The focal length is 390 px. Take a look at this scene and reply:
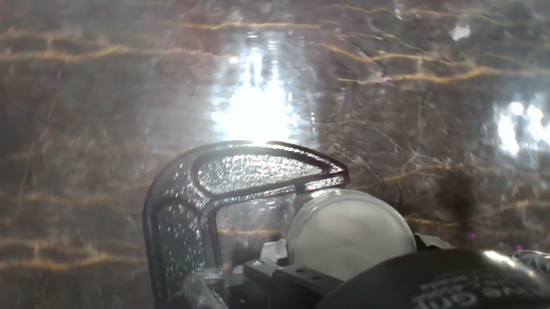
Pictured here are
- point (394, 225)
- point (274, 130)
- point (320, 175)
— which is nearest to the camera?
point (394, 225)

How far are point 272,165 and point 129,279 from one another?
0.418 ft

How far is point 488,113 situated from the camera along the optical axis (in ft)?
0.910

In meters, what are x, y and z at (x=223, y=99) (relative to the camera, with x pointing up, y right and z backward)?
(0.041, -0.040, -0.273)

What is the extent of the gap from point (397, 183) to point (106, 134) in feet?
0.678

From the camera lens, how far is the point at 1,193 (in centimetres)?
26.8

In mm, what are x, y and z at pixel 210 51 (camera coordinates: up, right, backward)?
(74, -50, -274)

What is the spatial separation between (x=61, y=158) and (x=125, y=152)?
0.044 meters

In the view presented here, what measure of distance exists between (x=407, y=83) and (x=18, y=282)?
0.304 m

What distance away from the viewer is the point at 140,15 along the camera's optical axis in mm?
273

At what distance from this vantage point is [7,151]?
0.882 ft

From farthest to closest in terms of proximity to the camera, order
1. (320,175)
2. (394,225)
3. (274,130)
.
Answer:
(274,130)
(320,175)
(394,225)

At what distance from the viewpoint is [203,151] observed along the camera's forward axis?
0.257 meters

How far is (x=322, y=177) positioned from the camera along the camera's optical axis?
0.831ft

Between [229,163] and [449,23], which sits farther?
[449,23]

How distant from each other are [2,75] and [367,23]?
10.14 inches

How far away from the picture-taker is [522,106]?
0.278 m

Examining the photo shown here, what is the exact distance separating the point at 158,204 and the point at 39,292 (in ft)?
0.349

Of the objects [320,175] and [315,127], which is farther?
[315,127]

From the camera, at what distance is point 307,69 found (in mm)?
275

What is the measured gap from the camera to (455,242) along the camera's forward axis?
27.6cm

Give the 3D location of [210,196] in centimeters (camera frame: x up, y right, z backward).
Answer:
(-2.6, -4.7, -25.6)
